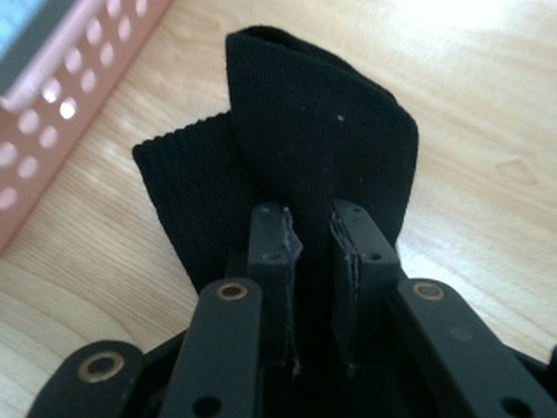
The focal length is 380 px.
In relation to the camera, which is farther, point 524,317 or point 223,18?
point 223,18

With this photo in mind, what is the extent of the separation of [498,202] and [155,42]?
0.19 m

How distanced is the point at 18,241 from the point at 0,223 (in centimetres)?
1.7

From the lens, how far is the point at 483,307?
0.18m

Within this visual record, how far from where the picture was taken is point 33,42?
0.11m

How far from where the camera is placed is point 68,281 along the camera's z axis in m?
0.17

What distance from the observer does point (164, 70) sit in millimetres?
193

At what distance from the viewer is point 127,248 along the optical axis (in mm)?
173

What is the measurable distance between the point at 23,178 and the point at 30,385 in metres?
0.09

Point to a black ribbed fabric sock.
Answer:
[314,148]

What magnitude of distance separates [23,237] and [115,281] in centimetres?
4.8

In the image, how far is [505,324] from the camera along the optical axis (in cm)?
17.7

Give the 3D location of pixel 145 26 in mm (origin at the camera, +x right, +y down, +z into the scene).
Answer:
(-66, -91, 186)

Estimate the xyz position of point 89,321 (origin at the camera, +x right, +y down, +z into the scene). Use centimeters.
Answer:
(-8.3, 5.0, 16.5)

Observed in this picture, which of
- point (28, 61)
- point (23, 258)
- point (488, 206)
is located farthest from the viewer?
point (488, 206)

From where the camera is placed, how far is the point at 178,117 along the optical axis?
0.19 metres

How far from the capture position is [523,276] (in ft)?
0.60

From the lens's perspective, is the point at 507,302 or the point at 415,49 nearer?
the point at 507,302
